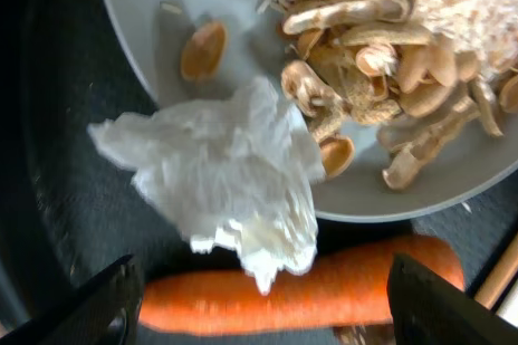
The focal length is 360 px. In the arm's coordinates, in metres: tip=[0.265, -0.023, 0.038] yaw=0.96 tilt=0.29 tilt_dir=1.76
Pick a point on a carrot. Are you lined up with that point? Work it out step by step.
Carrot: pixel (295, 295)
Where the gripper would land: (258, 258)
Gap right in the picture ≈ 0.018 m
Gap up in the picture ≈ -0.031 m
Picture right, in the arm's axes = (cos(yaw), sin(yaw)) = (cos(0.96), sin(0.96)) = (0.574, 0.819)
Picture up, in the arm's axes = (-sin(yaw), cos(yaw)) = (-0.819, 0.574)
Move = gap right × picture right + gap up × picture up = 0.018 × (0.574, 0.819) + (-0.031) × (-0.819, 0.574) = (0.036, -0.003) m
Goal = tip + move = (0.265, -0.023) + (0.036, -0.003) = (0.301, -0.026) m
Distance to move = √(0.036² + (-0.003)²) = 0.036 m
Lined up (within 0.02 m)? 0.036 ≥ 0.02, so no
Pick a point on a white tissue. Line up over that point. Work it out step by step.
White tissue: pixel (217, 182)
Where the gripper would land: (258, 258)
Gap right in the picture ≈ -0.012 m
Gap up in the picture ≈ 0.024 m
Picture right, in the arm's axes = (cos(yaw), sin(yaw)) = (cos(0.96), sin(0.96)) = (0.574, 0.819)
Picture up, in the arm's axes = (-sin(yaw), cos(yaw)) = (-0.819, 0.574)
Move = gap right × picture right + gap up × picture up = -0.012 × (0.574, 0.819) + 0.024 × (-0.819, 0.574) = (-0.027, 0.004) m
Goal = tip + move = (0.265, -0.023) + (-0.027, 0.004) = (0.238, -0.019) m
Distance to move = √((-0.027)² + 0.004²) = 0.027 m
Already lined up (within 0.02 m)? 0.027 ≥ 0.02, so no
